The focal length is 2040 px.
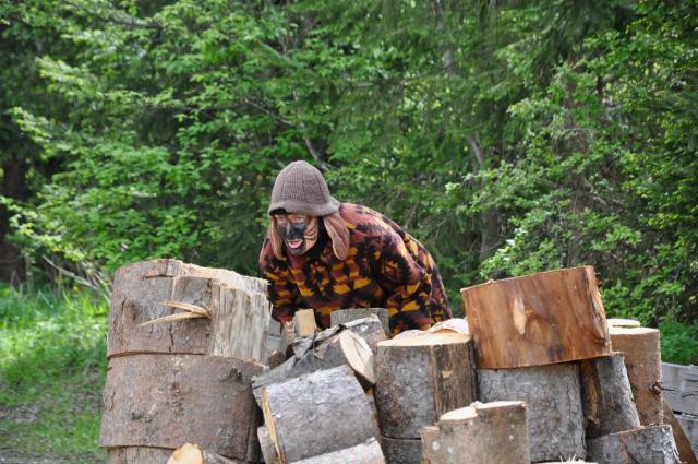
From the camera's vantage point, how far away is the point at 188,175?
22781mm

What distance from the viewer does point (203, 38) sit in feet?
73.3

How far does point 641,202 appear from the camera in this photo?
14602 mm

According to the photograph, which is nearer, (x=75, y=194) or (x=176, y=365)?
(x=176, y=365)

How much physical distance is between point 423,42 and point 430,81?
83cm

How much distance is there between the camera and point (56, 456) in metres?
15.1

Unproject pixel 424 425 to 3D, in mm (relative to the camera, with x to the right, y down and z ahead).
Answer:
(286, 729, 7695)

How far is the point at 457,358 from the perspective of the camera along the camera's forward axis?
25.4 feet

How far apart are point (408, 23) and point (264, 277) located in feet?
25.6

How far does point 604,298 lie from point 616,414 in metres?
5.56

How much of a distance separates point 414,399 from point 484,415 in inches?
40.9

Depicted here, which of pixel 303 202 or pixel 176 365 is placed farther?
pixel 303 202

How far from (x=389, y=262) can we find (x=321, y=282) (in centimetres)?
43

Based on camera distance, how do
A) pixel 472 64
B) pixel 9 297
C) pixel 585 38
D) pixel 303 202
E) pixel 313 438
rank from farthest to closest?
pixel 9 297, pixel 472 64, pixel 585 38, pixel 303 202, pixel 313 438

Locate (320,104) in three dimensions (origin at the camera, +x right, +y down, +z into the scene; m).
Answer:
(-0.30, -1.32, 21.00)

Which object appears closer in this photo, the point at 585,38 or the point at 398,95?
the point at 585,38

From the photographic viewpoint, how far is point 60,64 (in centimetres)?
2366

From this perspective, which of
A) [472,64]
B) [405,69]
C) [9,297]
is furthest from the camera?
[9,297]

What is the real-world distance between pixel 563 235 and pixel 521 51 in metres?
1.52

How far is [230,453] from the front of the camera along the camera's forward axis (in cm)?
800

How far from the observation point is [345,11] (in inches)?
754

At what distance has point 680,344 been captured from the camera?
42.8 ft

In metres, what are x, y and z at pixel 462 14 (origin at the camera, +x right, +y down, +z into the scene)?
(1.01, -1.92, 18.02)
